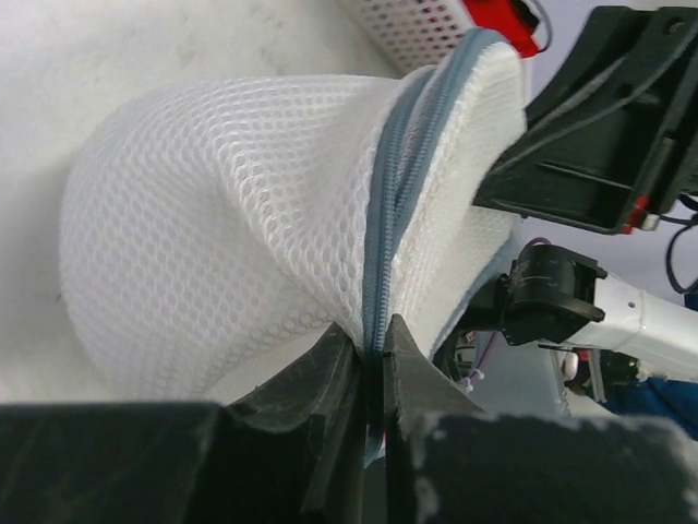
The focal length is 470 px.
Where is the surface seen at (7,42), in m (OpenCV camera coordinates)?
(-0.141, -0.091, 0.208)

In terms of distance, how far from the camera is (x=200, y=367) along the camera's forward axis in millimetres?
153

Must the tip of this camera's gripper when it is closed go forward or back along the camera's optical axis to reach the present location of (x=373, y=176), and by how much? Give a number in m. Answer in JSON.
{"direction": "back", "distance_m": 0.033}

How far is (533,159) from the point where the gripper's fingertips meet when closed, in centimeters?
11.2

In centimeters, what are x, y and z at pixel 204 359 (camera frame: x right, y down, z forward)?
(-4.5, 3.1, 15.2)

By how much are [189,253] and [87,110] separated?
13.1cm

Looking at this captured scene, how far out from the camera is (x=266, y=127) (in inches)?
5.68

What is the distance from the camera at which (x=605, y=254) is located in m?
0.70

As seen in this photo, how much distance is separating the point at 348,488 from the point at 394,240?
0.182 ft

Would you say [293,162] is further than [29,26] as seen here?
No

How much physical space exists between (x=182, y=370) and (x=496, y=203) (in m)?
0.14

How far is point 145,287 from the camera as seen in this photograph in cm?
15.3

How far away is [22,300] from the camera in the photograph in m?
0.21

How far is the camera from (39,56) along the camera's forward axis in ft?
0.71

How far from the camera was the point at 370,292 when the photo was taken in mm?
111

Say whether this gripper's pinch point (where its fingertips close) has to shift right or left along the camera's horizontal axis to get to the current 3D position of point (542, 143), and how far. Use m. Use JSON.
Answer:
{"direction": "right", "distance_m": 0.076}

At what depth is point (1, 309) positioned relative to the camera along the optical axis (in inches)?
7.94

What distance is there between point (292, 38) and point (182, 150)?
0.788ft

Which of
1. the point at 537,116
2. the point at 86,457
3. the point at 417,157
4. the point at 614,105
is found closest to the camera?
the point at 86,457

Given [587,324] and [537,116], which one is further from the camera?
[587,324]

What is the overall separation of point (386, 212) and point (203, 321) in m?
0.07

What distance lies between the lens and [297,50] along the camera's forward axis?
0.35 m

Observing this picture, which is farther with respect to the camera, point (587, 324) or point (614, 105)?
point (587, 324)

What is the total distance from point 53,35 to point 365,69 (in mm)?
253

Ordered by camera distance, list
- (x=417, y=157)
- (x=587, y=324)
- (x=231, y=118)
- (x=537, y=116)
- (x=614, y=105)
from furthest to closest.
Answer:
1. (x=587, y=324)
2. (x=537, y=116)
3. (x=614, y=105)
4. (x=231, y=118)
5. (x=417, y=157)

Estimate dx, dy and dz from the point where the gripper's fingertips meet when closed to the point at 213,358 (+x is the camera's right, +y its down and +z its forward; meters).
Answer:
(-0.050, 0.012, 0.003)

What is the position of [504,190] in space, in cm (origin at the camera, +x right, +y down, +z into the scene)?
(7.0, -3.2, 20.6)
